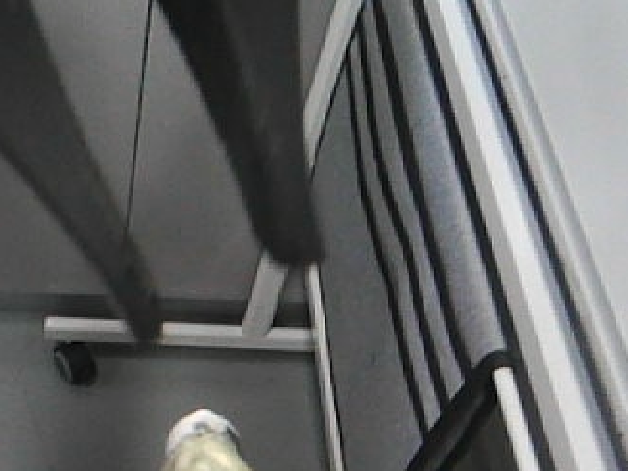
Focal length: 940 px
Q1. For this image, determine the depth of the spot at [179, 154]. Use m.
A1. 1.051 m from the camera.

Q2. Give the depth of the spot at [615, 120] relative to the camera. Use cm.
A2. I'd say 44.1 cm.

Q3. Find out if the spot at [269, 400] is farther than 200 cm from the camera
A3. nope

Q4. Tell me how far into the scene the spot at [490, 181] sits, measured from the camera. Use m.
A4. Approximately 0.548 m.

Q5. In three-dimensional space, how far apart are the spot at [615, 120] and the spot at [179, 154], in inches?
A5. Looks like 26.5 in.

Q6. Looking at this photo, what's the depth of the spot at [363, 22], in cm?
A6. Estimated at 83.5 cm.

